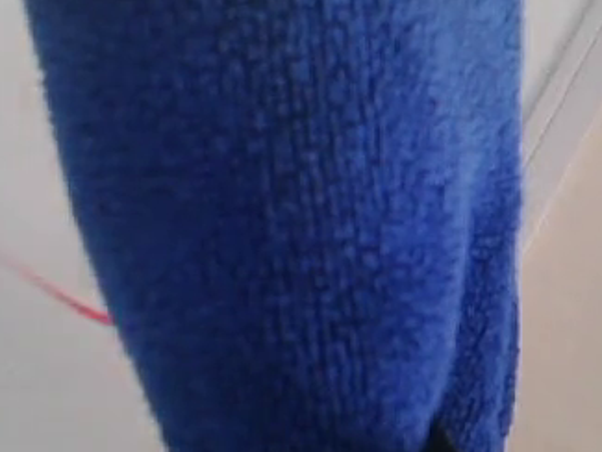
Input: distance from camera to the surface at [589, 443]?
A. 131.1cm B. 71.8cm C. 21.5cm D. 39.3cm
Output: C.
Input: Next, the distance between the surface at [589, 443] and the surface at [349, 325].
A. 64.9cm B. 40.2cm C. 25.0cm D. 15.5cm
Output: D.
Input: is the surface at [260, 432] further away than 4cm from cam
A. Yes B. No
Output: A.
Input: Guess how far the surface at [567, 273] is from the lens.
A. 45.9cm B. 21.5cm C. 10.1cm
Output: B.
